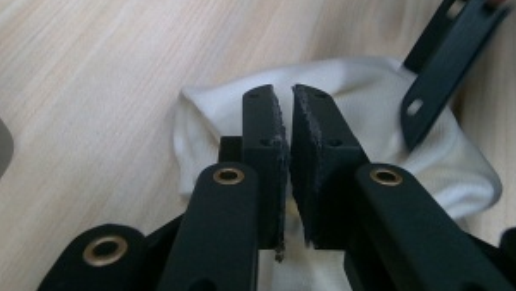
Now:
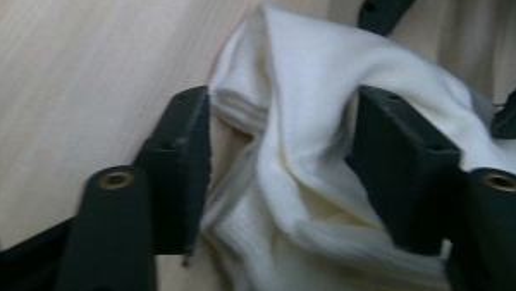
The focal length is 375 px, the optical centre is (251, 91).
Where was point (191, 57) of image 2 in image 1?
[183, 45]
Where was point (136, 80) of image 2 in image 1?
[138, 58]
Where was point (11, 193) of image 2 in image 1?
[34, 133]
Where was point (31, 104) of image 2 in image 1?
[55, 70]
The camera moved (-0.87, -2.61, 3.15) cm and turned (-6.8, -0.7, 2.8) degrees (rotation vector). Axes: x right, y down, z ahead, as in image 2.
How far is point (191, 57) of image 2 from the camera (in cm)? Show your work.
In image 1: (183, 45)
Lens distortion: small
Corrected for the turn = (183, 45) rotated by (6.8, 0.7, -2.8) degrees = (183, 2)
Shift in y = 2 - 57 = -55 px
Pixels from centre = 2 - 91 = -89 px
Depth = (focal length * move down - pixels from centre * move ahead) / shift = (375 * (-2.61) - (-89) * 3.15) / (-55) = (-978.75 - (-280.35)) / (-55) = -698.4 / (-55) = 12.7 cm
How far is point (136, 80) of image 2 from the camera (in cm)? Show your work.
In image 1: (138, 58)
Lens distortion: small
Corrected for the turn = (138, 58) rotated by (6.8, 0.7, -2.8) degrees = (139, 18)
Shift in y = 18 - 80 = -62 px
Pixels from centre = 18 - 91 = -73 px
Depth = (focal length * move down - pixels from centre * move ahead) / shift = (375 * (-2.61) - (-73) * 3.15) / (-62) = (-978.75 - (-229.95)) / (-62) = -748.8 / (-62) = 12.1 cm
